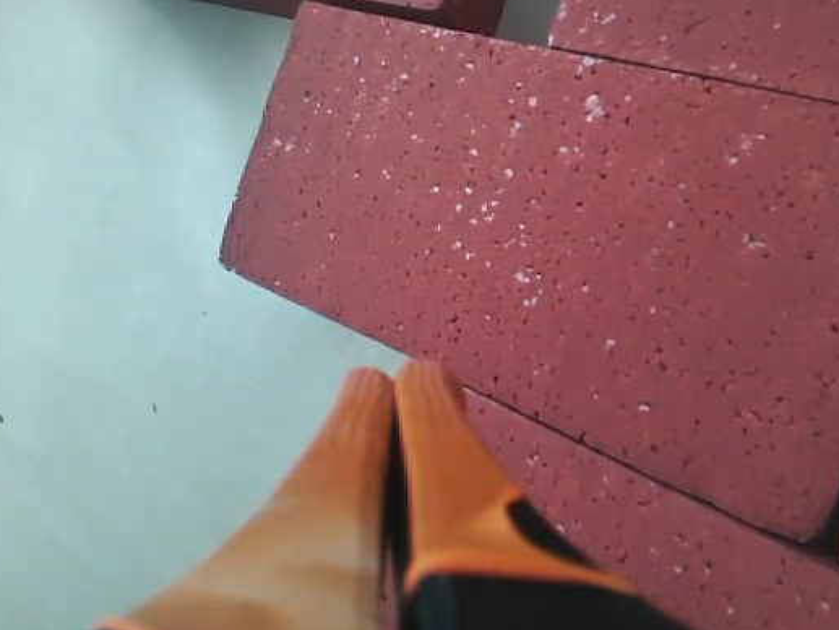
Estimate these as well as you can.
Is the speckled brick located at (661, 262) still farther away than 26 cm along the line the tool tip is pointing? nope
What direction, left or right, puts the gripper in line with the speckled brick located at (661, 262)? right
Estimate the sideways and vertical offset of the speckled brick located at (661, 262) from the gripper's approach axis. 8.1 cm right and 2.7 cm down
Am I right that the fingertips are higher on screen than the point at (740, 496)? yep
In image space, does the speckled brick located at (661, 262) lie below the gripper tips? nope
